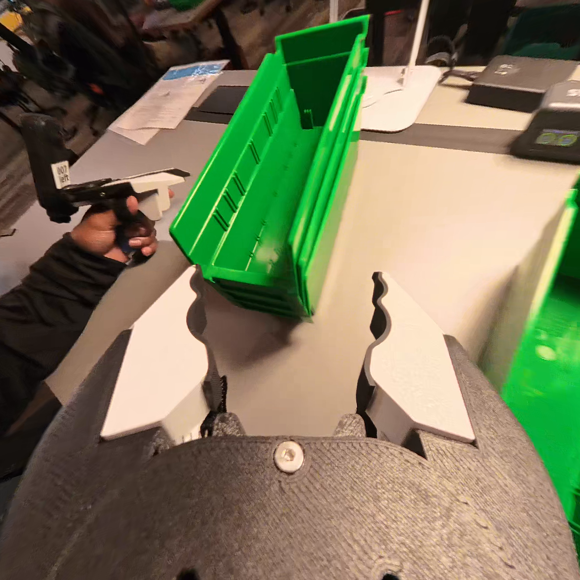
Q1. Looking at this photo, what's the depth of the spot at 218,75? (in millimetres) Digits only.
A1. 636

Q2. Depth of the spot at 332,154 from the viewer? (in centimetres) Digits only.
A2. 20.5

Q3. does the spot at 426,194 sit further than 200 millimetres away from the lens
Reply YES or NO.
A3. YES

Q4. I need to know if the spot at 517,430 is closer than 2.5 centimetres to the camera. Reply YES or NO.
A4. NO

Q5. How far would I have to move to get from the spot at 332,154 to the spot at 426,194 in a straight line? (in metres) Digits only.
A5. 0.185

